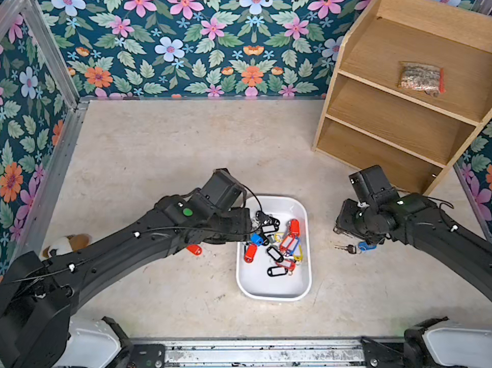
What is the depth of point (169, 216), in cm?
57.7
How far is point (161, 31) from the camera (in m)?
1.072
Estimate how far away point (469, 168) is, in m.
1.074
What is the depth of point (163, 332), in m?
0.800
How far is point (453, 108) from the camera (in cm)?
77.2
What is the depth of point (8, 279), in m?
0.439
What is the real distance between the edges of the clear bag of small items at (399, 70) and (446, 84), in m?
0.097
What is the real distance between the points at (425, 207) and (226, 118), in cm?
67.7
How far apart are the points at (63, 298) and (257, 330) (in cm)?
50.7
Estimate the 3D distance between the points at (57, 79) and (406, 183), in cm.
107.7
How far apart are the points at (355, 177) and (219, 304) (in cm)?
41.5
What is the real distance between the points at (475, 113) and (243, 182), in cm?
57.4
